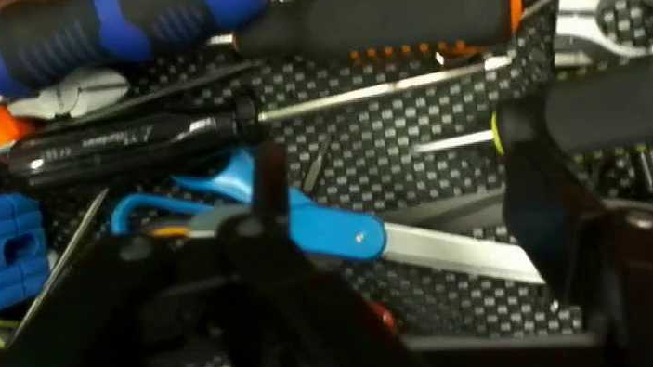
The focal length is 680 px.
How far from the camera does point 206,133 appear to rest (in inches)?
11.65

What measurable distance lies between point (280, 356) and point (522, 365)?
3.3cm

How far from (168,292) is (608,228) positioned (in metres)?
0.079

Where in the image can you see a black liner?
[465, 307]

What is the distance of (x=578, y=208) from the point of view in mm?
133

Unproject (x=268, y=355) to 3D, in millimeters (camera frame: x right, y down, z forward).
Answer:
(-7, 21, 86)

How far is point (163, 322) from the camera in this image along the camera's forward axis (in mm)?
115

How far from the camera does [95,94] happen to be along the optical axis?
30.9 centimetres

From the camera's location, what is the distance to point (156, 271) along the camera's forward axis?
112mm

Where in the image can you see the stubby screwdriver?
(614, 107)

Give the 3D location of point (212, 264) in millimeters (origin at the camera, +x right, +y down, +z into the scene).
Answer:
(-19, 14, 114)

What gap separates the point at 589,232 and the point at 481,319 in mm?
182

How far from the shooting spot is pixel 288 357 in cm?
8.2

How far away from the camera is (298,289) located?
0.316ft

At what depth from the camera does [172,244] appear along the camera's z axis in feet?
0.380
